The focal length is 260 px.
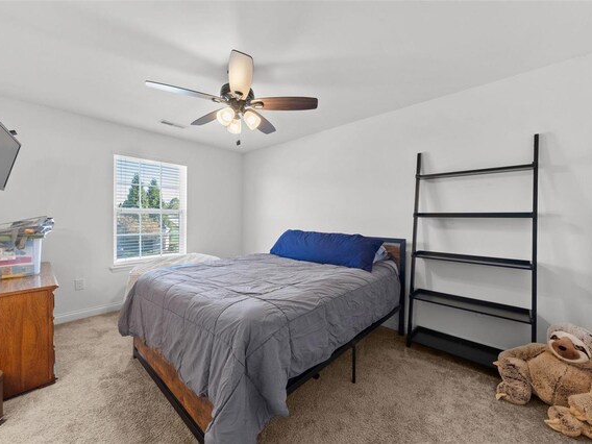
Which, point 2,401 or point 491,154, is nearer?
point 2,401

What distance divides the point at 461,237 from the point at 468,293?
527 millimetres

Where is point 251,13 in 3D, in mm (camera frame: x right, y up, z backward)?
(-264, 1226, -1534)

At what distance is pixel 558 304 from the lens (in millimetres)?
2124

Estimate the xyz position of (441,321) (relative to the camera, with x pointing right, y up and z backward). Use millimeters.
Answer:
(1439, -991, -2666)

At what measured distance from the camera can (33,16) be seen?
1543 mm

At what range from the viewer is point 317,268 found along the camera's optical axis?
251cm

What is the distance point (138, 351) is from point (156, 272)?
2.25 feet

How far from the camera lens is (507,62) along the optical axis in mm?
2091

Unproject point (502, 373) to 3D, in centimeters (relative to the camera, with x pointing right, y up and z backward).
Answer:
(146, -107, -191)

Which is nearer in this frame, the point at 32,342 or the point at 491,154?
the point at 32,342

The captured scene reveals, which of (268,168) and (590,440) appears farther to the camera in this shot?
(268,168)

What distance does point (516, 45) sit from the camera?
190cm

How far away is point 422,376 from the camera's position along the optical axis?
2.08 m

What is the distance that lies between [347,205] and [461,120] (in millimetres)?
1463

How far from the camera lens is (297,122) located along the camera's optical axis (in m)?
3.34

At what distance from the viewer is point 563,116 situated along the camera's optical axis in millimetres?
2116

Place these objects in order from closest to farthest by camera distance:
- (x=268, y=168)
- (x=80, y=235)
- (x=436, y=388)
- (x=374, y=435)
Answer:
(x=374, y=435) < (x=436, y=388) < (x=80, y=235) < (x=268, y=168)

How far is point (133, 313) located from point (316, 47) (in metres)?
2.41

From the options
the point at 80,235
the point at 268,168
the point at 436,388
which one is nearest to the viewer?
the point at 436,388

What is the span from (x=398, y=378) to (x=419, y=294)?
881 millimetres

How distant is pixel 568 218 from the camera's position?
209 cm

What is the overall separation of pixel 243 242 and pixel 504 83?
13.4ft
